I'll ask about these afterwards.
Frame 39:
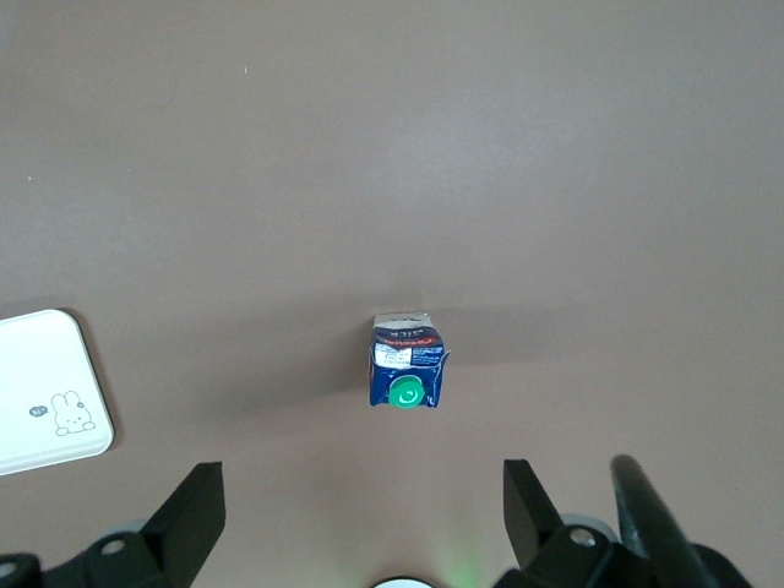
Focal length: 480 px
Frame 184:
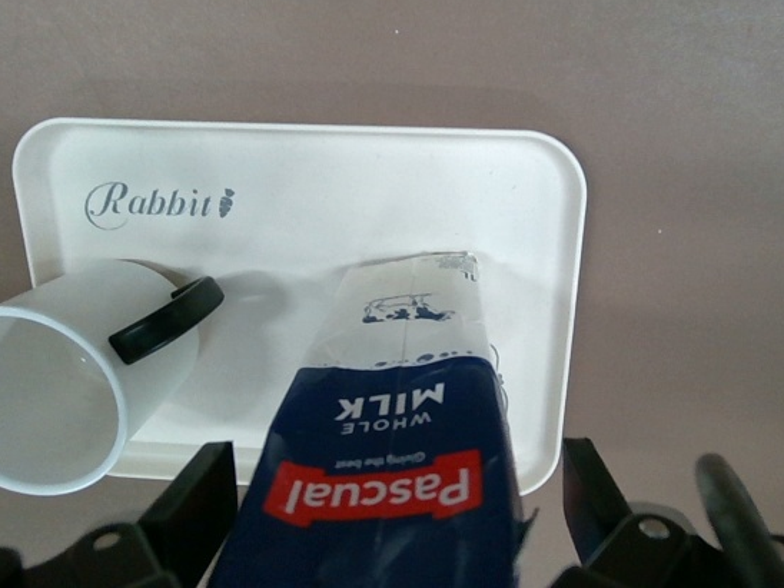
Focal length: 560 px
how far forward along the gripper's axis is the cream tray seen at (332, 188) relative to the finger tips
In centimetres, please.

14.6

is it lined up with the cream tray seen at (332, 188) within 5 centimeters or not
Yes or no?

no

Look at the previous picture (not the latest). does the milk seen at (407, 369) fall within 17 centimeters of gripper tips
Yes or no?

no

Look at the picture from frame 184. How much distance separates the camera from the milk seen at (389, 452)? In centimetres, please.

13.1

